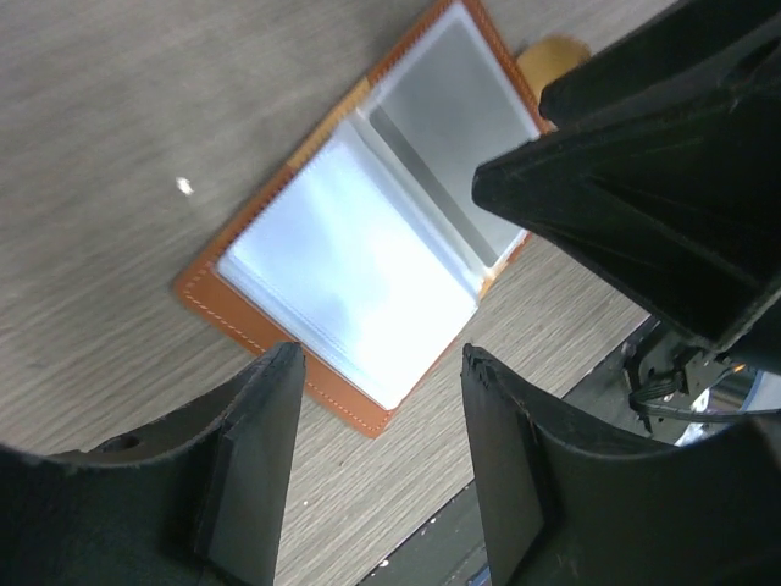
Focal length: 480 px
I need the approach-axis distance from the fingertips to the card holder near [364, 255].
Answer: About 4.6 cm.
